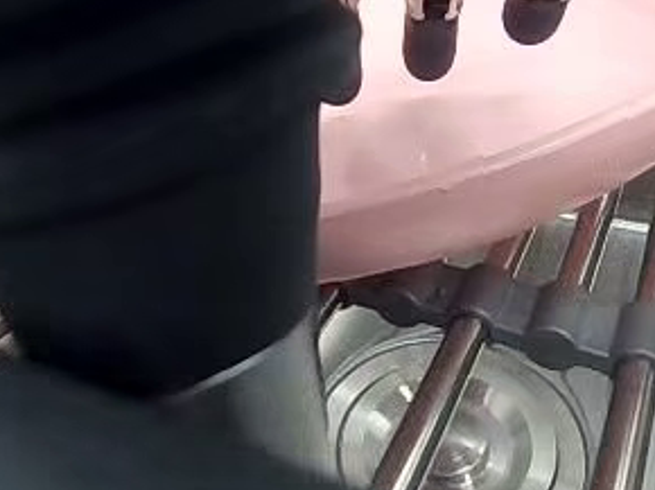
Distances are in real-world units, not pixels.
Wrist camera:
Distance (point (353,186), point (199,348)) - 12 cm
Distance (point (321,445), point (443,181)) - 5 cm
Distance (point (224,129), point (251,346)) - 2 cm
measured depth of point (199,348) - 6 cm
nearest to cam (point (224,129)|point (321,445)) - point (224,129)
